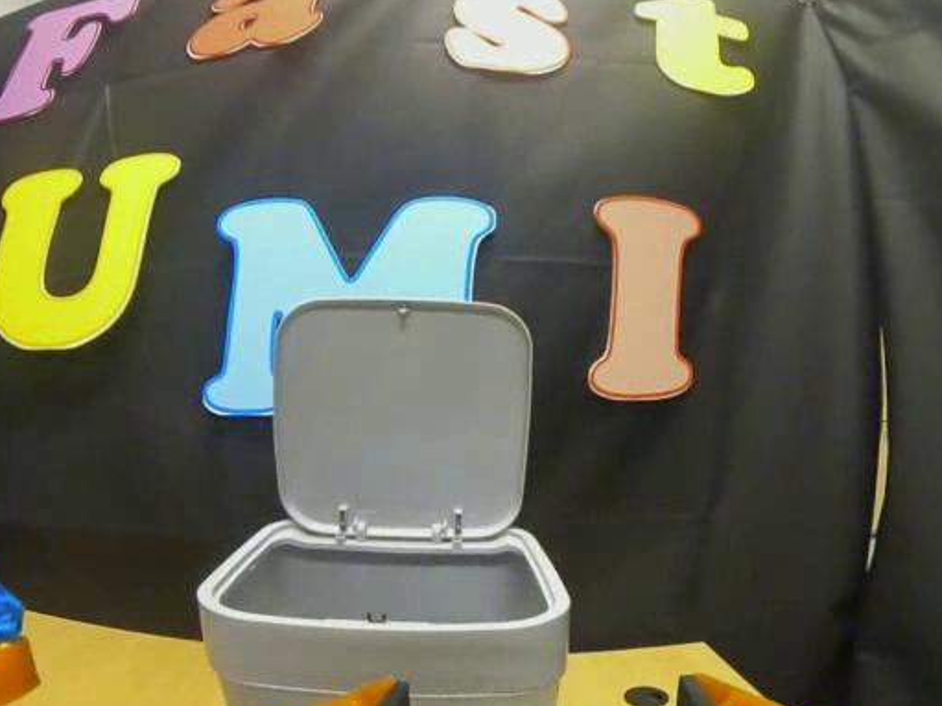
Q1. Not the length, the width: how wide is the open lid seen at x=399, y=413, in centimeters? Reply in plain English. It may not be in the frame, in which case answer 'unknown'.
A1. Best guess: 19.6 cm.

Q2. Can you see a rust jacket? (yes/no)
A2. no

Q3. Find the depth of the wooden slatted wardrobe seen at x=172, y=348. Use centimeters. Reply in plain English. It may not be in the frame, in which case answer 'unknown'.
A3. unknown

